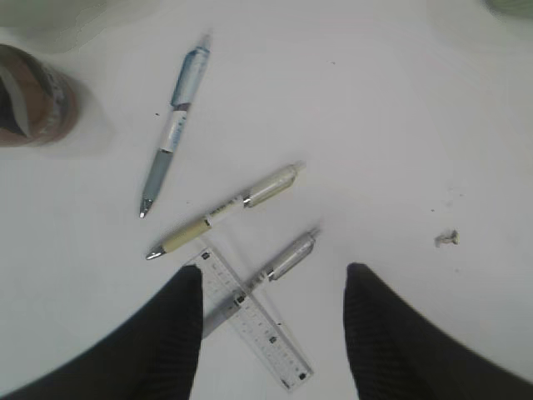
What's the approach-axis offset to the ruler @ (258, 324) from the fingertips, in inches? 7.3
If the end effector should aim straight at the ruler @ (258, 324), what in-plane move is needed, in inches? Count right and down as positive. -0.4, 6.4
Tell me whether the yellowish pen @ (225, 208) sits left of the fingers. yep
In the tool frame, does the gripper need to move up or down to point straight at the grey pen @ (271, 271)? down
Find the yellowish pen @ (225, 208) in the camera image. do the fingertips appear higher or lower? lower
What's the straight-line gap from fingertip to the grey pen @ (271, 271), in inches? 8.9
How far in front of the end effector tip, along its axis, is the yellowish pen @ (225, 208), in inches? 7.9
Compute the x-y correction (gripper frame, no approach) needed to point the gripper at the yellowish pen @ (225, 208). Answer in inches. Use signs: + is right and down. -1.5, 2.5
